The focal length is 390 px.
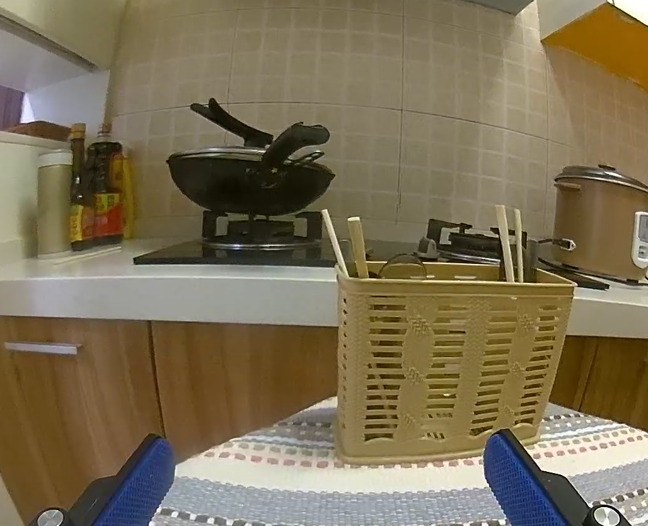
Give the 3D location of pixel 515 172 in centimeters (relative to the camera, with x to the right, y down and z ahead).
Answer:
(53.7, -27.6, 98.9)

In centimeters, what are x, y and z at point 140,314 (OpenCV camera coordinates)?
(-21.0, 5.2, 40.6)

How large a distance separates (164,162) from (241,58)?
34.6 centimetres

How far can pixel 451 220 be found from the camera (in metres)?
1.002

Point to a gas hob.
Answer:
[257, 253]

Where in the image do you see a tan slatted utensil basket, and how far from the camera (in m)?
(450, 362), 0.257 m

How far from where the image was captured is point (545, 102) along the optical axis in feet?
3.149

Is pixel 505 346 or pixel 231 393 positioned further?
pixel 231 393

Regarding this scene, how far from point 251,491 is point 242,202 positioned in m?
0.479

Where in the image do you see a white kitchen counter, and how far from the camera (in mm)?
(141, 283), 401 mm

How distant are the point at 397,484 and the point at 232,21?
3.681 ft

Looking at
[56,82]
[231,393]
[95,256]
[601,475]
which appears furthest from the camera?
[56,82]

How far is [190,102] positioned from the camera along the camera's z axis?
0.943m

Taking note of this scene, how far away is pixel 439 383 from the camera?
0.260m

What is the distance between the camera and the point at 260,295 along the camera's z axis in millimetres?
404

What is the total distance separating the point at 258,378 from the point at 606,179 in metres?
0.793

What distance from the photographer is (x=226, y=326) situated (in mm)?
422

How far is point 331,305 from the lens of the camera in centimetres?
40.7

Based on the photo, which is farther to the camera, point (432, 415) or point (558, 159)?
point (558, 159)

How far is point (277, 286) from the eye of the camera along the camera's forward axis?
1.323 feet
